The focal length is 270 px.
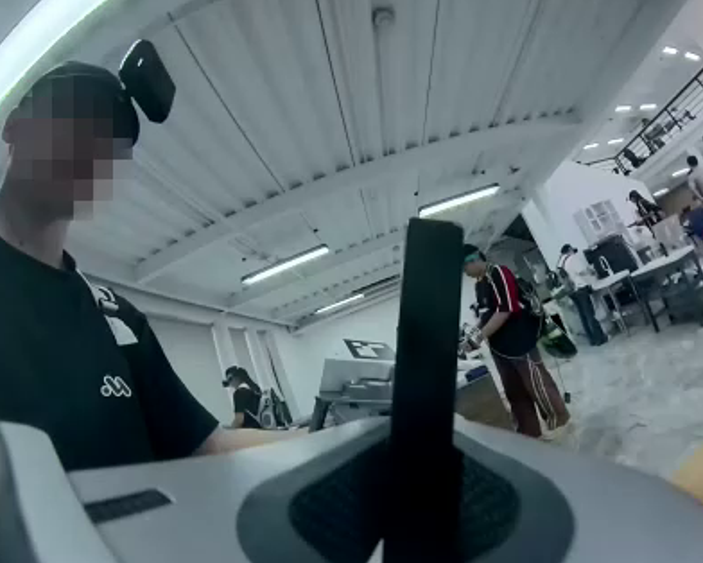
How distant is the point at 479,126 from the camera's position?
2382mm

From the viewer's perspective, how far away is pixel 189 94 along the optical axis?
1.431m

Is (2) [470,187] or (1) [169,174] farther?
(2) [470,187]

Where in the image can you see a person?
(22, 346)

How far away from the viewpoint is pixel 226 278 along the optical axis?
3806mm

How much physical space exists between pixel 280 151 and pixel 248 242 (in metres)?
1.351

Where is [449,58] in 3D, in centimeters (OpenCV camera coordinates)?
(63.5, -167.2, 159.8)

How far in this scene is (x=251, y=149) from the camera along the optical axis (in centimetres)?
203.6

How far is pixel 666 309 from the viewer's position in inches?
74.12

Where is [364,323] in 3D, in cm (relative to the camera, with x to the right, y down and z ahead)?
(21.7, 71.8, 460.6)

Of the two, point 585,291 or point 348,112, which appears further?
point 585,291

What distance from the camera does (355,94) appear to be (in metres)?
1.796

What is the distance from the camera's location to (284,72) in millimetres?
1513

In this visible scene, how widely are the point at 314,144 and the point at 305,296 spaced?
295.2 cm

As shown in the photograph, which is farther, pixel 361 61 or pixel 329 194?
pixel 329 194

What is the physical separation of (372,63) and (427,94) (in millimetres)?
583

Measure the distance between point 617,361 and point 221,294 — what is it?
5.324 metres

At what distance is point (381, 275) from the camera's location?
4.709 m
